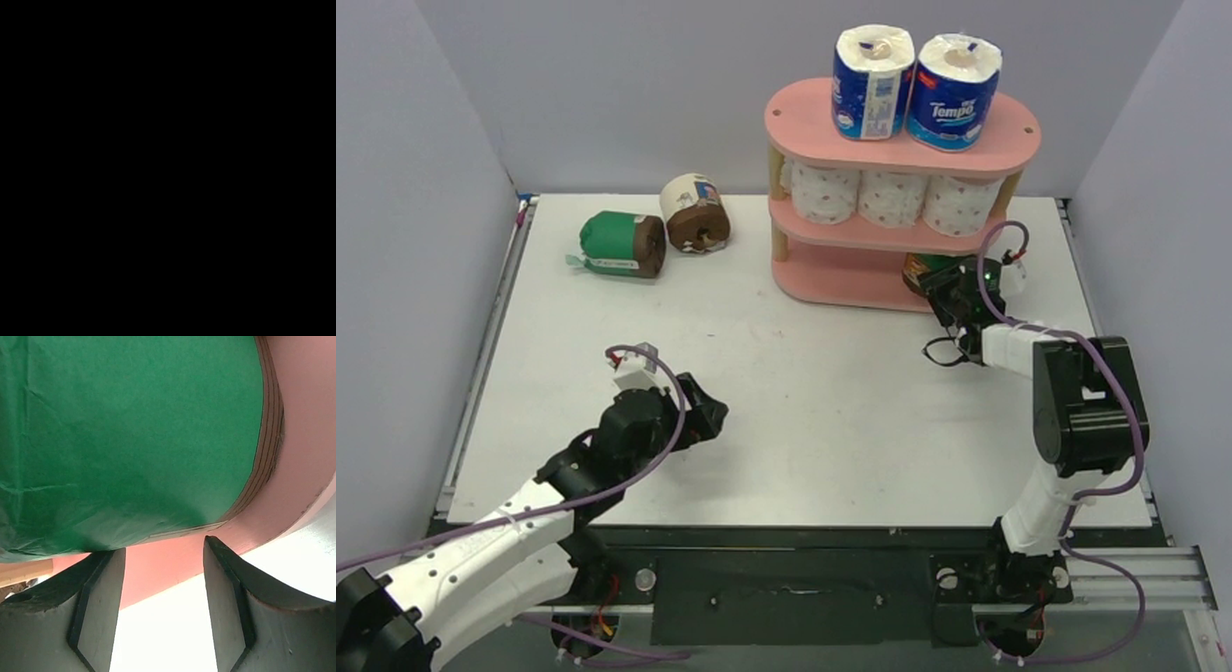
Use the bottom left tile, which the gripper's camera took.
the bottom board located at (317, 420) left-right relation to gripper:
Right.
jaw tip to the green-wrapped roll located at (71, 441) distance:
8 cm.
